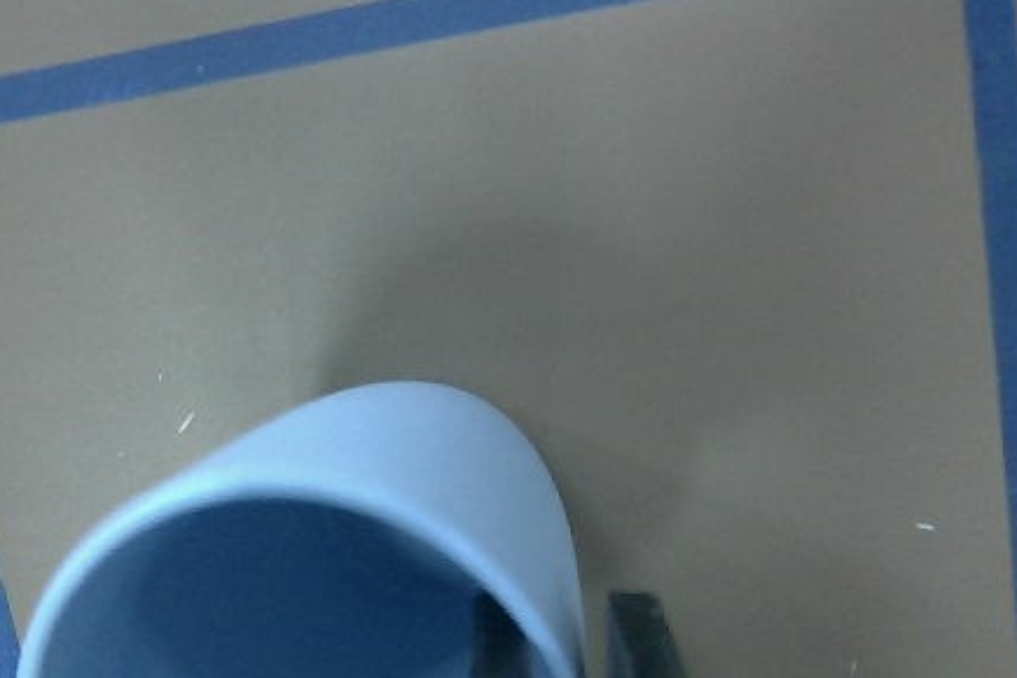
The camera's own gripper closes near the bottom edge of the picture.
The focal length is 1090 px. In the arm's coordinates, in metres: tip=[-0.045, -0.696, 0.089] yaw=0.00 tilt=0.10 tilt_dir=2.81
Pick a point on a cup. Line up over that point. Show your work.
Cup: at (277, 599)
Where the gripper would land: (572, 642)
Gap right in the image ≈ -0.062 m
Gap up in the image ≈ -0.013 m, ignoring height (the point only appears above the landing spot because of the viewpoint)
Image right, in the arm's axes = (cos(yaw), sin(yaw)) = (cos(0.00), sin(0.00)) = (1.000, 0.000)
Image up, in the arm's axes = (-sin(yaw), cos(yaw)) = (0.000, 1.000)
Move = gap right × image right + gap up × image up = -0.062 × (1.000, 0.000) + (-0.013) × (0.000, 1.000) = (-0.062, -0.013) m
New position = tip + move = (-0.045, -0.696) + (-0.062, -0.013) = (-0.107, -0.709) m
Distance to move = √((-0.062)² + (-0.013)²) = 0.063 m
Lined up to begin with (within 0.02 m)? 0.063 ≥ 0.02, so no
